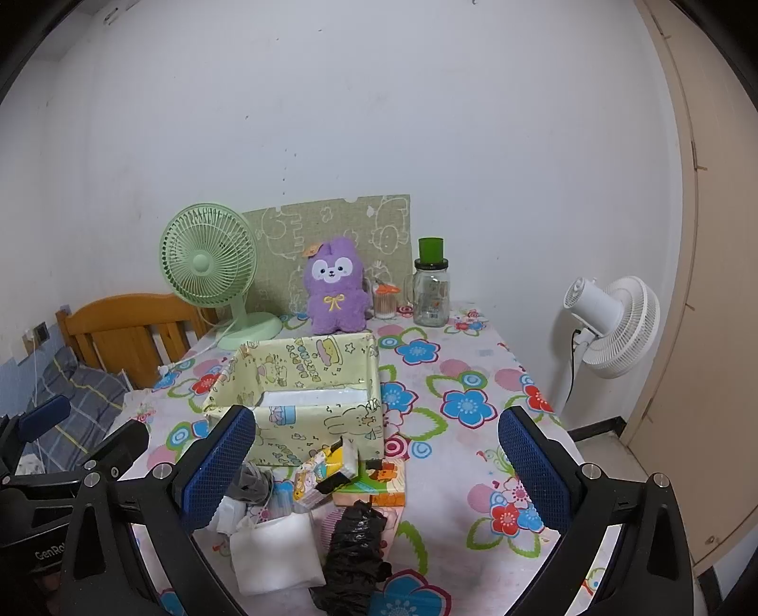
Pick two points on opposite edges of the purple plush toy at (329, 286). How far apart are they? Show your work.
Physical size ≈ 12.5 cm
Opposite edges: (306, 289), (362, 282)
Size in pixels = √((362 − 306)² + (289 − 282)²) = 56 px
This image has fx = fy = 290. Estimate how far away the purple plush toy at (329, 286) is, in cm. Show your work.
Depth = focal length × physical size / size in pixels = 290 × 12.5 / 56 = 64.7 cm
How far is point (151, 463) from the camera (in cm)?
29.1
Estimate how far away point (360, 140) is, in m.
0.589
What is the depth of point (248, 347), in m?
0.402
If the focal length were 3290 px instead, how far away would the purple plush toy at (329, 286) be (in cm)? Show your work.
Depth = focal length × physical size / size in pixels = 3290 × 12.5 / 56 = 734.4 cm
